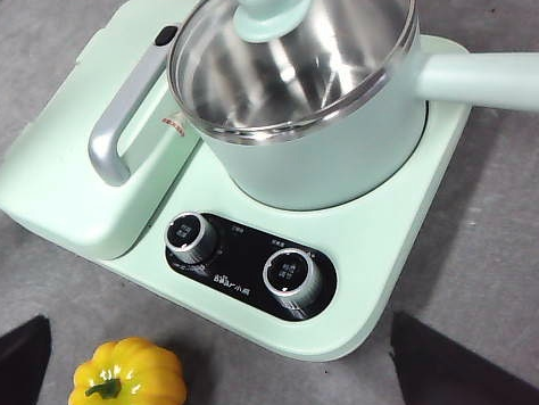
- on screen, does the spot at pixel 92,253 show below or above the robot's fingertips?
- Above.
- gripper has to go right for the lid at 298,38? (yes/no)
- Yes.
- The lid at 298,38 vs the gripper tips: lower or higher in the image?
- Higher.
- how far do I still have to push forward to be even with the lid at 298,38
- 21.2 cm.
